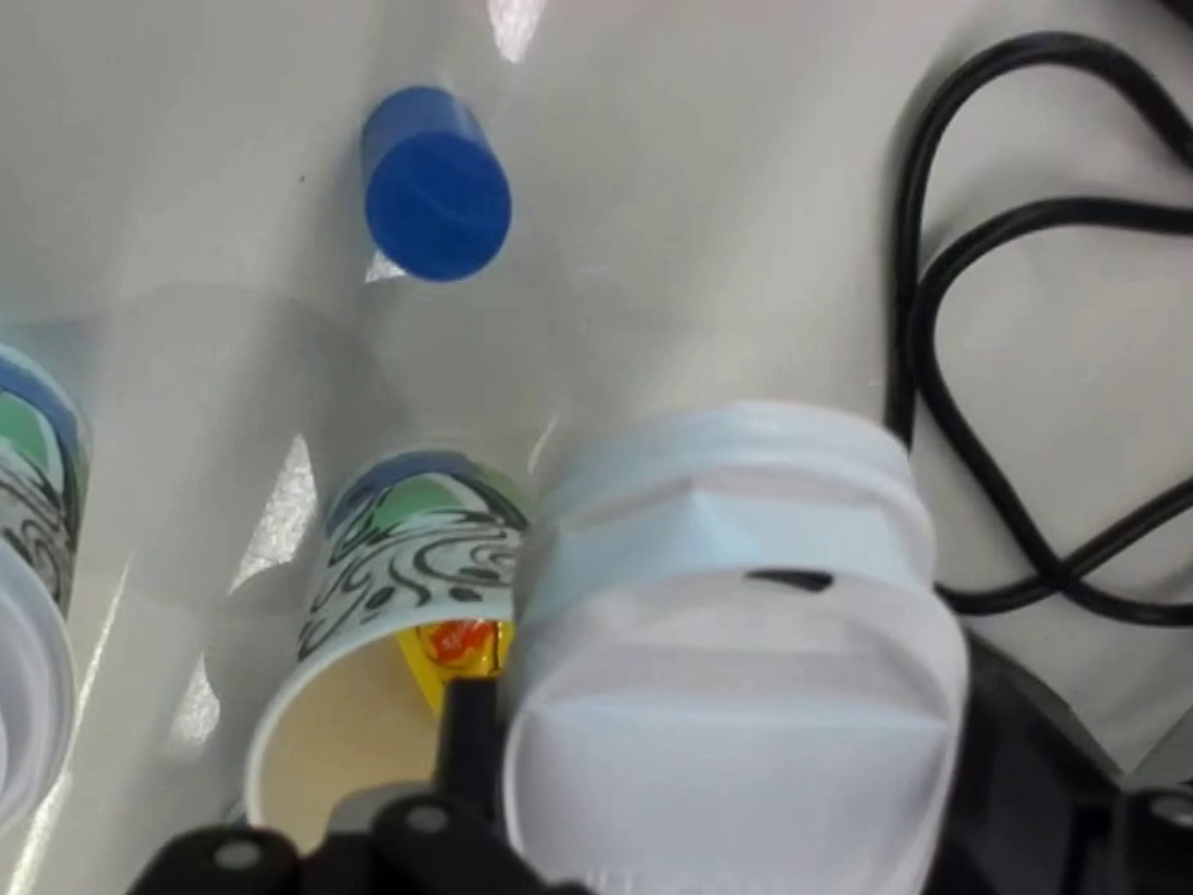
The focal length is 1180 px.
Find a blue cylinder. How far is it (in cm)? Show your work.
Position in the image: (435, 178)
Opposite edges: (367, 189), (506, 177)
Size in the image = sqrt((506 - 367)**2 + (189 - 177)**2) = 140 px
True size ~ 2.8 cm
Depth = focal length * true size / size in the image = 1180 * 2.8 / 140 = 23.6 cm
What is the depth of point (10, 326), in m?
0.295
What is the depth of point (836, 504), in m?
0.149
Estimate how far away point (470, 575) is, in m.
0.240
